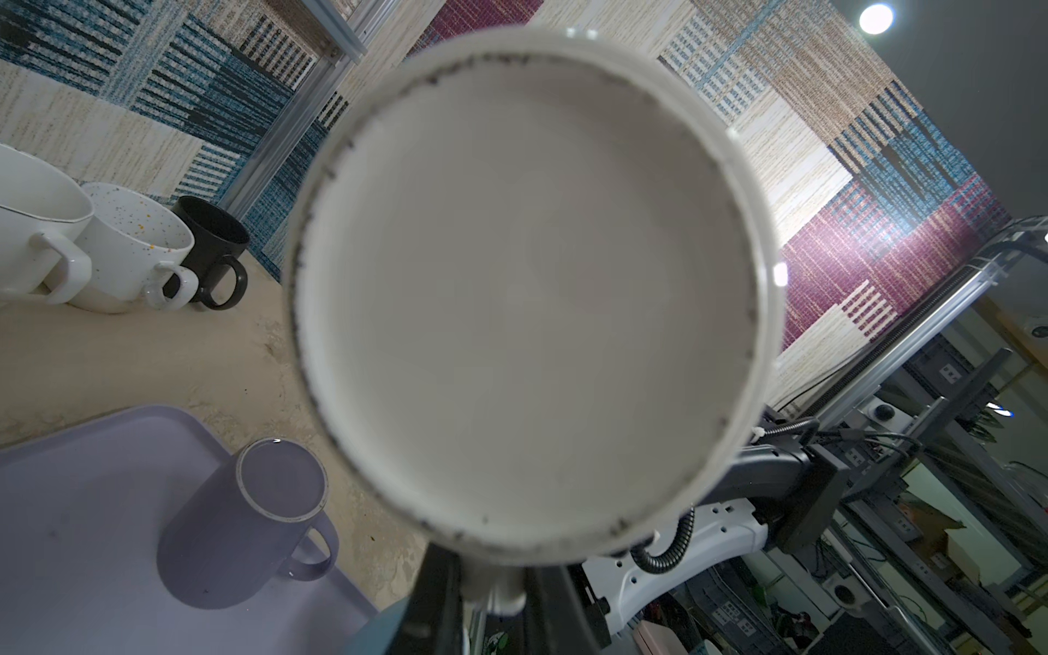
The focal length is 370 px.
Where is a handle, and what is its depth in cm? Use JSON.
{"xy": [227, 260], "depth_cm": 45.9}
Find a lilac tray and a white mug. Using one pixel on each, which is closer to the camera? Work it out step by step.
Lilac tray: pixel (96, 485), depth: about 27.3 cm
White mug: pixel (147, 255), depth: about 35.6 cm
Depths: 27.3 < 35.6
Closer: lilac tray
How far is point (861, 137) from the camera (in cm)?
59.9
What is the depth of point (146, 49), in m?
0.455
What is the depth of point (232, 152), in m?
0.645
